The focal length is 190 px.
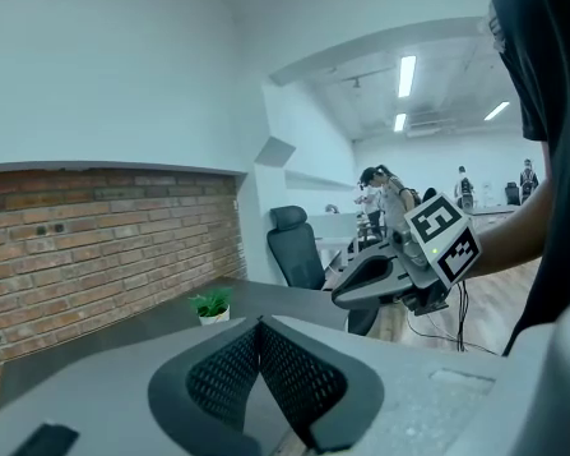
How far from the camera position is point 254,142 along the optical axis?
117.6 centimetres

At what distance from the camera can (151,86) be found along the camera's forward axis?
0.62m

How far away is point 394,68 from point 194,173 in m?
3.38

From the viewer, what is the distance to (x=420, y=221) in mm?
220

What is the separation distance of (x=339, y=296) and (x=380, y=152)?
18.203 feet

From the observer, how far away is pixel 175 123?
757mm

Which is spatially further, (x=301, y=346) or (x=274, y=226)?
(x=274, y=226)

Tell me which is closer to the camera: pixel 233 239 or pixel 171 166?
pixel 171 166

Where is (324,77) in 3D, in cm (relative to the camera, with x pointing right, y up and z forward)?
(66.9, 230.6, 250.0)

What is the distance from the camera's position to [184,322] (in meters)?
0.66

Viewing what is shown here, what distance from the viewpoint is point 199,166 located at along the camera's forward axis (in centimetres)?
89.7

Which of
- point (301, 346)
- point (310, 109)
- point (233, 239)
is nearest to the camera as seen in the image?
point (301, 346)

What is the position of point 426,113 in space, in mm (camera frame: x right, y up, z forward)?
(3606, 2774, 3858)

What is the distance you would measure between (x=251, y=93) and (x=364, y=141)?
4650mm

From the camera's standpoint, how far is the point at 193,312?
746 millimetres

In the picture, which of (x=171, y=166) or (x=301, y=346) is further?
(x=171, y=166)

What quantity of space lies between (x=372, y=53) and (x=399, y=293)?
1527 mm

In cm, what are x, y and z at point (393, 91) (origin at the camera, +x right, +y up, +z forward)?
(208.1, 248.0, 291.3)

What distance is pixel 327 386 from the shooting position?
0.195 ft

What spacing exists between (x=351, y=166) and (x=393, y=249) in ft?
15.98

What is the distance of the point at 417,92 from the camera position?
3.01 m

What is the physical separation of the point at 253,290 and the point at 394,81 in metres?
3.86

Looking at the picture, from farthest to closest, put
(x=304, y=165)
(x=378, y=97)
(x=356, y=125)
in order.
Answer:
(x=356, y=125)
(x=378, y=97)
(x=304, y=165)
